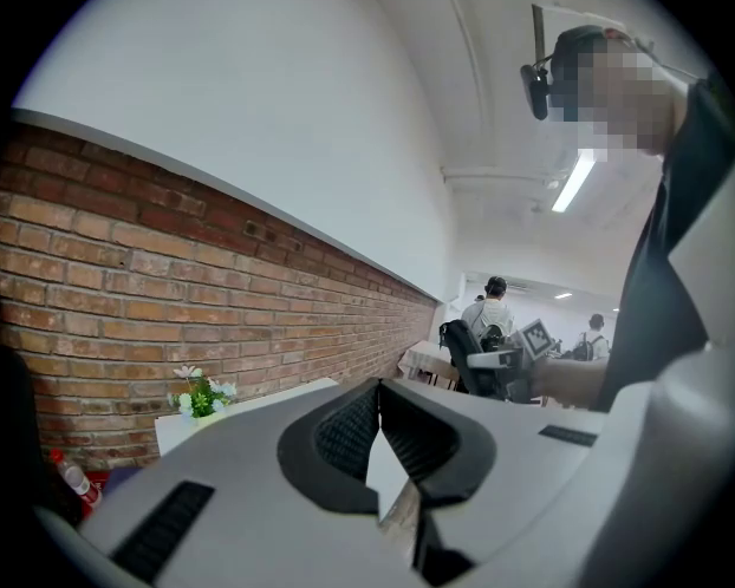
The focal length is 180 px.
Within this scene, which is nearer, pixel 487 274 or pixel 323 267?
pixel 323 267

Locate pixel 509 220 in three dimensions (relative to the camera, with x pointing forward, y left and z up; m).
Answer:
(2.583, -2.575, 1.347)

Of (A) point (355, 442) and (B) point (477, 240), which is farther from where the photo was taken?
(B) point (477, 240)

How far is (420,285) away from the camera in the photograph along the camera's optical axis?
1633 mm

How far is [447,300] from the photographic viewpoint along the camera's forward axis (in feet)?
10.429

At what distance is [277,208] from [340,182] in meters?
0.287

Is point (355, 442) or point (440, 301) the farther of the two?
point (440, 301)

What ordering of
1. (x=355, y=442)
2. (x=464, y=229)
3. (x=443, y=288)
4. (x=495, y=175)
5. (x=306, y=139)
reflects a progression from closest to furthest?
(x=355, y=442)
(x=306, y=139)
(x=495, y=175)
(x=443, y=288)
(x=464, y=229)

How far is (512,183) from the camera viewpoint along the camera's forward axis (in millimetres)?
1483

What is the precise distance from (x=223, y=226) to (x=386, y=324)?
132.9 centimetres

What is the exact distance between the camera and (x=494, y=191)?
206.8 centimetres

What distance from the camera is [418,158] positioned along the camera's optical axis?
1151 mm

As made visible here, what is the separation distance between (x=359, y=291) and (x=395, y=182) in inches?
26.94

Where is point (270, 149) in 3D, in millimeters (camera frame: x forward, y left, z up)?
(369, 264, 389)

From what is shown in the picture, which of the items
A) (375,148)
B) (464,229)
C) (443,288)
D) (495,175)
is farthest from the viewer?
(464,229)

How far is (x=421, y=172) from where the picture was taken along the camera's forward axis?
1234mm

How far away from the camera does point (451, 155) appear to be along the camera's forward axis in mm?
1733

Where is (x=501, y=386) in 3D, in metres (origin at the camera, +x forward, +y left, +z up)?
(0.278, -0.263, -0.184)

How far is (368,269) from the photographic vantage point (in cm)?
112.5

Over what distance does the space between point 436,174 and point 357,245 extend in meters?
1.507

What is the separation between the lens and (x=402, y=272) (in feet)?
4.034

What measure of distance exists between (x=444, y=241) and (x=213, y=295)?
2503 mm

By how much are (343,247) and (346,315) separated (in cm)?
43.1
